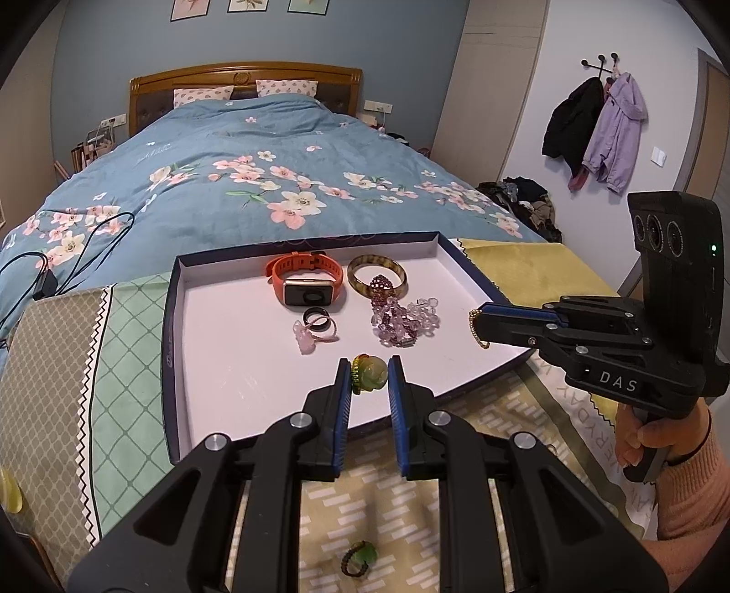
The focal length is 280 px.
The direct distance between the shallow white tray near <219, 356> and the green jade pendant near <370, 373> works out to 13 centimetres.
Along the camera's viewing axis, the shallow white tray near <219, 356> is 19 centimetres out.
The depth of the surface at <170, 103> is 124 centimetres.
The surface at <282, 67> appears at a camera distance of 147 centimetres.
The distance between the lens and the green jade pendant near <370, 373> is 12 centimetres.
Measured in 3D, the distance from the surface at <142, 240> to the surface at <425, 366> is 46 centimetres.
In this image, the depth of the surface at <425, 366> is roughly 22 centimetres.
